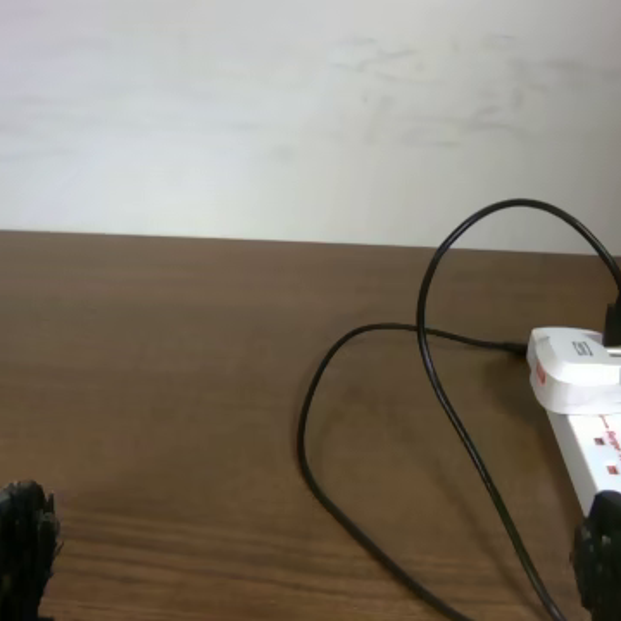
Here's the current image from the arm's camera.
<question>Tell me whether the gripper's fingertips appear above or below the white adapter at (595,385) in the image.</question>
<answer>below</answer>
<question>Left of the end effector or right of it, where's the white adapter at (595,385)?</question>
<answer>right</answer>
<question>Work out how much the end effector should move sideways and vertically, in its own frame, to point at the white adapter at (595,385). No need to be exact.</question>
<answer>right 0.16 meters; down 0.11 meters</answer>
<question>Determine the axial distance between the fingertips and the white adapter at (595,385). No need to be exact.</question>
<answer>0.21 meters</answer>
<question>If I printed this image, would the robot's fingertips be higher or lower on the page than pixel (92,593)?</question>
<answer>higher</answer>
